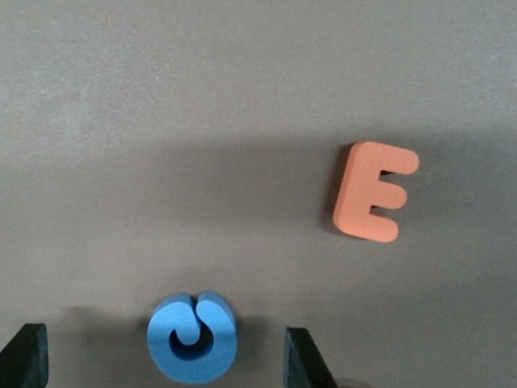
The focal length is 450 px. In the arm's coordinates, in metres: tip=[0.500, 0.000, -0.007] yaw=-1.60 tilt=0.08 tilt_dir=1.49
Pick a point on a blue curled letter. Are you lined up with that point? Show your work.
Blue curled letter: at (193, 336)
Where the gripper would land: (166, 352)
Error right in the image ≈ 0.011 m
Error up in the image ≈ 0.009 m
Image right, in the arm's axes = (cos(yaw), sin(yaw)) = (cos(-1.60), sin(-1.60)) = (-0.029, -1.000)
Image up, in the arm's axes = (-sin(yaw), cos(yaw)) = (1.000, -0.029)
Move = error right × image right + error up × image up = 0.011 × (-0.029, -1.000) + 0.009 × (1.000, -0.029) = (0.009, -0.011) m
Target = tip + move = (0.500, 0.000) + (0.009, -0.011) = (0.509, -0.011) m
Length of the move = √(0.009² + (-0.011)²) = 0.014 m
Lined up (within 0.02 m)? 0.014 < 0.02, so yes
